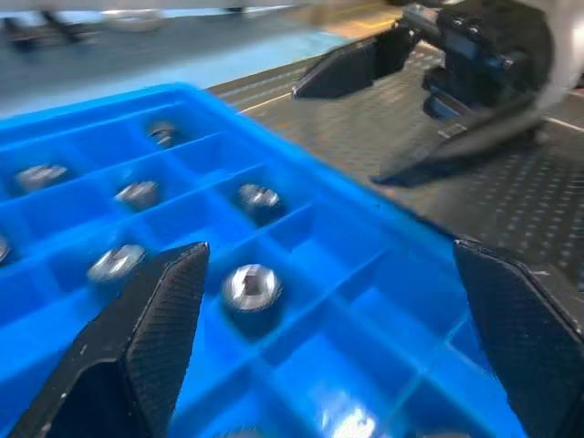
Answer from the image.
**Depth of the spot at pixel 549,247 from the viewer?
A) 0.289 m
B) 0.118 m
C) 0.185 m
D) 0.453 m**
A)

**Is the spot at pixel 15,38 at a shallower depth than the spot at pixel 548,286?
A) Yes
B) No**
B)

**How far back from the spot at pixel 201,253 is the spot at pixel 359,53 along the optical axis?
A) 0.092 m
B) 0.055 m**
A)

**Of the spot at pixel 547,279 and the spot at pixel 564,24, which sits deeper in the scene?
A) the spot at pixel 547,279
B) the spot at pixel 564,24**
B)

